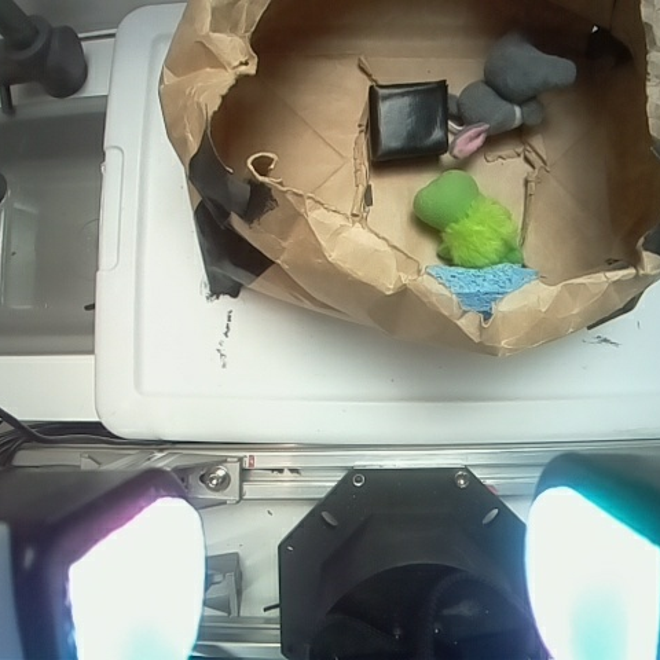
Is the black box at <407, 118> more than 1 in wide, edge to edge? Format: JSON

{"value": true}

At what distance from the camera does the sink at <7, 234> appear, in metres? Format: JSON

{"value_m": 0.327}

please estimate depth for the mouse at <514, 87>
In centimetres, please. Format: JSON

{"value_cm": 25.4}

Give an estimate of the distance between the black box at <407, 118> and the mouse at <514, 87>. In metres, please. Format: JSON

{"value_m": 0.064}

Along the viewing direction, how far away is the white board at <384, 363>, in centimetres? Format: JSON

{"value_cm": 28.8}

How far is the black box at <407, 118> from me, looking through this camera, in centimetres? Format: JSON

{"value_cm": 26.8}

